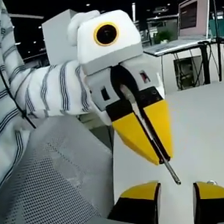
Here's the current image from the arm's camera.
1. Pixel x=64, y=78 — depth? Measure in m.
0.282m
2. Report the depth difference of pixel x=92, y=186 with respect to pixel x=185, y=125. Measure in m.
-0.084m
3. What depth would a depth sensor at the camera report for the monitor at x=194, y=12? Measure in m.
0.568m
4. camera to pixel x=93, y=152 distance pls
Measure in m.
0.332m
